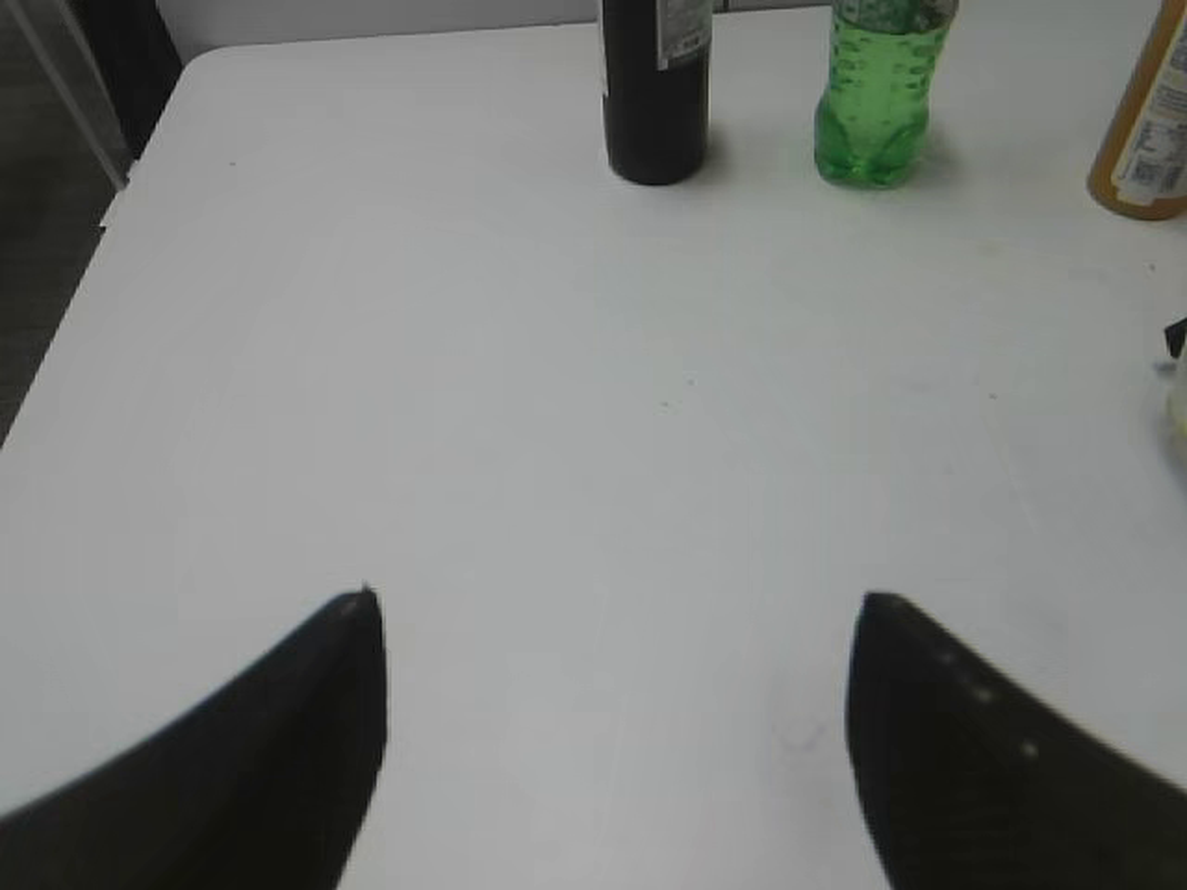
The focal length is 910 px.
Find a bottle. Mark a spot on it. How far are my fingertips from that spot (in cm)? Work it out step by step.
Where the fingertips would meet: pixel (614, 665), depth ≈ 12.0 cm
Bottle: pixel (653, 38), depth ≈ 46.5 cm
Forward = object depth − fingertip depth = 46.5 − 12.0 = 34.5 cm
Right of the fingertips ≈ 2.6 cm
Down from the fingertips ≈ -22.7 cm
Straight-line distance = √(forward² + right² + down²) = √(34.5² + 2.6² + (-22.7)²) = 41.4 cm
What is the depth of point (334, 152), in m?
0.583
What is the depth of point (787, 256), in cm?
49.2
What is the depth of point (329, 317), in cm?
48.4
